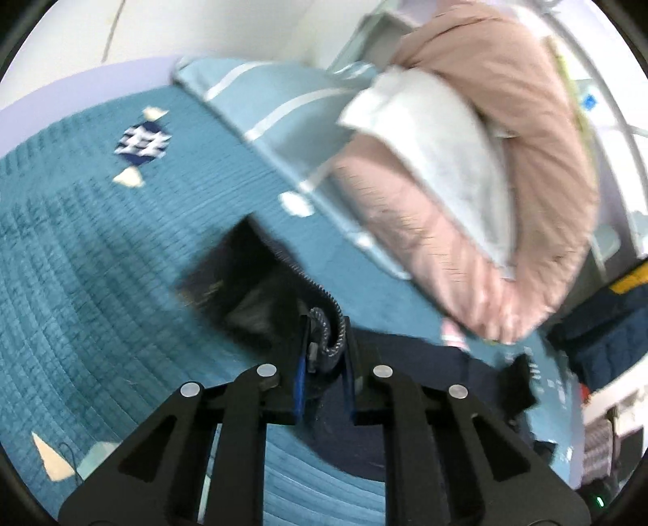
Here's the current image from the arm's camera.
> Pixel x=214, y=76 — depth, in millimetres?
288 millimetres.
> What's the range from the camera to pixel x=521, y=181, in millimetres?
277 millimetres.
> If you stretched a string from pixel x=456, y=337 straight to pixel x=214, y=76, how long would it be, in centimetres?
57.1 centimetres.
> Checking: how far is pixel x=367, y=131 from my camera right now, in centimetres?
24.3 centimetres.
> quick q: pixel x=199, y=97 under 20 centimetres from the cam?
No.
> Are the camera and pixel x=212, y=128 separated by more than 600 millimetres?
No.
